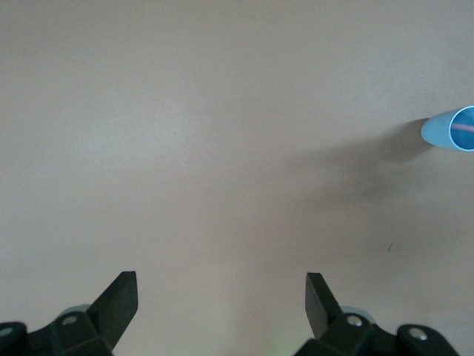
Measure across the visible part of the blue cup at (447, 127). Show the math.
Actual size ≈ 6.4 cm
Edges: (447, 112), (447, 147)
Apparent size = 147 - 112 = 35 px
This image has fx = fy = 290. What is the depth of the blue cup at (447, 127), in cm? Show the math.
Depth = focal length × actual size / apparent size = 290 × 6.4 / 35 = 53.0 cm
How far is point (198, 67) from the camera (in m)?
0.59
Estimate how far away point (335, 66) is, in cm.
58.0
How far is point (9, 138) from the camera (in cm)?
62.2
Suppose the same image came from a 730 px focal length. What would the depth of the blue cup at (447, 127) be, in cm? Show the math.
Depth = focal length × actual size / apparent size = 730 × 6.4 / 35 = 133.5 cm
